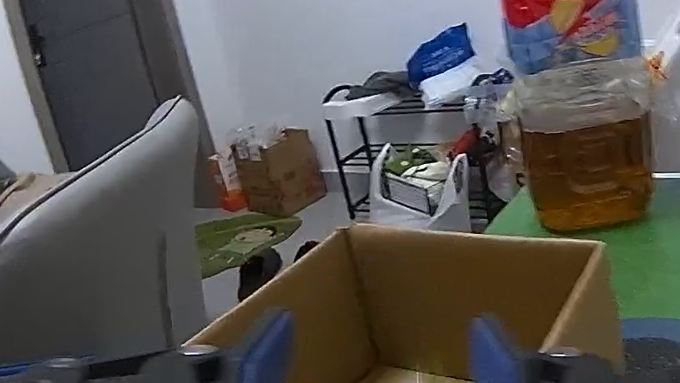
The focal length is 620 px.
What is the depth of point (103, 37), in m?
2.70
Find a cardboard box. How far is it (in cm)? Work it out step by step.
Pixel: (284, 179)
Edges: (242, 189), (317, 161)
Span in pixels = √((317 - 242)² + (189 - 161)²) = 80 px
Actual span ≈ 35.1 cm
Distance = focal length · actual span / span in pixels = 620 · 35.1 / 80 = 272.0 cm
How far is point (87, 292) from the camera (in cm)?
40.7
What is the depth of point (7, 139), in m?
1.96
